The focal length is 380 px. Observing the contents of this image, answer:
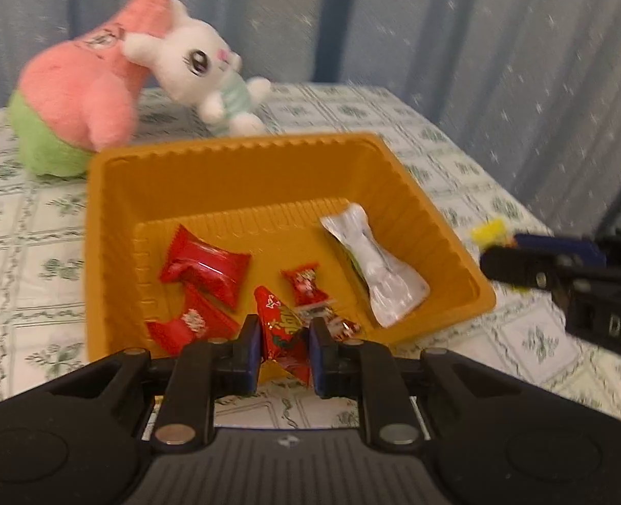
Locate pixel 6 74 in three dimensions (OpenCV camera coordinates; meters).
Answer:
(-0.624, -0.361, 0.535)

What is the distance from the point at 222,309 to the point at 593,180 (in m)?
1.218

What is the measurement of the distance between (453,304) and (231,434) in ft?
0.840

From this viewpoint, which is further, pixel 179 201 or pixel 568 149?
pixel 568 149

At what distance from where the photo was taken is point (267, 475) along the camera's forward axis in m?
0.053

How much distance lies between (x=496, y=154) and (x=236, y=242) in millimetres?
787

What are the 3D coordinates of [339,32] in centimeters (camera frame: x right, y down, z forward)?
(6.2, -42.5, 65.2)

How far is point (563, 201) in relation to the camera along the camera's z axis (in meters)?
1.063

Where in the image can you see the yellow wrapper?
(490, 232)

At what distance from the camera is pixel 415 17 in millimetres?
622

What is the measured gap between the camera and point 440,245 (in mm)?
301

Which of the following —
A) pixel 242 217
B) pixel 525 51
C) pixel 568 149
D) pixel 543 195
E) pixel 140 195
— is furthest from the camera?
pixel 543 195

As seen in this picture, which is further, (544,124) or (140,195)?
(544,124)

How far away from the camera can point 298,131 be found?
19.61 inches

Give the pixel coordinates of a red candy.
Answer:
(280, 336)

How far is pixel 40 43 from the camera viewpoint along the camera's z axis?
1.725 ft

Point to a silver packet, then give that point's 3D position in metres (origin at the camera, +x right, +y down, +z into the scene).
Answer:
(375, 267), at (0.054, 0.012, 0.314)

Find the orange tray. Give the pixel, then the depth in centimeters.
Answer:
(216, 164), 31.9 centimeters

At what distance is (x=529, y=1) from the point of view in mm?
589

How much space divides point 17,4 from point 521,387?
864 millimetres

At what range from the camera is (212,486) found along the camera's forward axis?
0.161 feet
